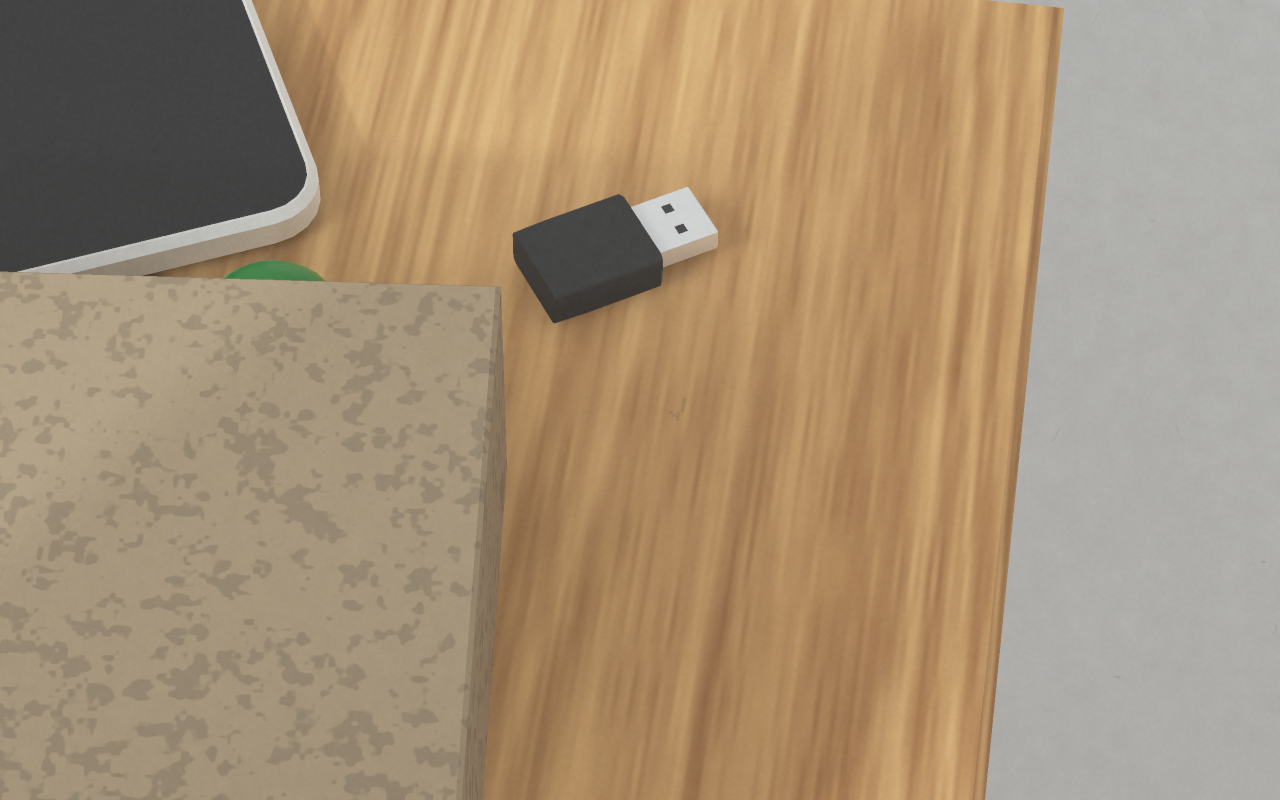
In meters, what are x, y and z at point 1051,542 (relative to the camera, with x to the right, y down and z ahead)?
(0.170, 0.059, 1.630)

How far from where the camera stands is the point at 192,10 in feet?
2.365

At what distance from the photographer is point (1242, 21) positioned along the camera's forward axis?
182.4 cm

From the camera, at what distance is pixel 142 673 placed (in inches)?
22.76

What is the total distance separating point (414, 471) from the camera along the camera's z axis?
60.2 cm

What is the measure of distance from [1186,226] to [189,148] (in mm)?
1093

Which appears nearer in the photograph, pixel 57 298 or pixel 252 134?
pixel 57 298

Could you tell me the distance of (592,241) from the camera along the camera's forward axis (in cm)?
68.5

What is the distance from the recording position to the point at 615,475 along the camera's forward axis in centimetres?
66.3

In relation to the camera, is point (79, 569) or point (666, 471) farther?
point (666, 471)

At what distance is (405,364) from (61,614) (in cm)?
6.9

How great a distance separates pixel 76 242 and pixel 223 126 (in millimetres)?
37

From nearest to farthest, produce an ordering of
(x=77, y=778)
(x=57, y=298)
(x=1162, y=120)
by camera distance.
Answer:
1. (x=77, y=778)
2. (x=57, y=298)
3. (x=1162, y=120)

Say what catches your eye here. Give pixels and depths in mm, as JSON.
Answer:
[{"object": "USB stick", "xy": [609, 250], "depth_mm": 684}]

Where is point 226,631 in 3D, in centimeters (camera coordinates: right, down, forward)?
(-6.1, 3.4, 58.3)

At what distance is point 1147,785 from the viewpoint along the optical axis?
5.098 feet

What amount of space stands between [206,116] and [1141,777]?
0.918 metres

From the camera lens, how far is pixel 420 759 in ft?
1.866
